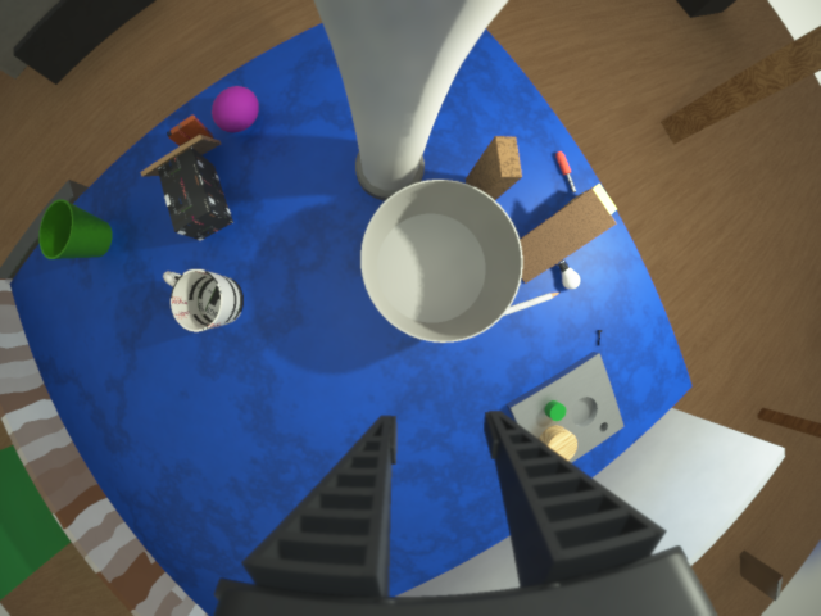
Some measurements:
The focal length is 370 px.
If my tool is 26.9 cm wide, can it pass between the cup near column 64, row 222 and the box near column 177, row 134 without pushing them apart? nope
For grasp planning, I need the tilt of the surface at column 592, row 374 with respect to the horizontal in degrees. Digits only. 0
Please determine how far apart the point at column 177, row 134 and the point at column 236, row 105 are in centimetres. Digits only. 9.0
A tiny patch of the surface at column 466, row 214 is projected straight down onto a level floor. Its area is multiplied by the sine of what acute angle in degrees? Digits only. 13
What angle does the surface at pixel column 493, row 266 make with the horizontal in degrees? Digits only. 75
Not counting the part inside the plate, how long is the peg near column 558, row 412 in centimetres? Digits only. 1.8
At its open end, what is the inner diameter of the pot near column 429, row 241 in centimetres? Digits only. 16.7
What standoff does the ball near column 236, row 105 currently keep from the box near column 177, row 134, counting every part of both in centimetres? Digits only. 1.7
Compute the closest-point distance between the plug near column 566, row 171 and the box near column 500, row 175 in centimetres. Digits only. 12.4
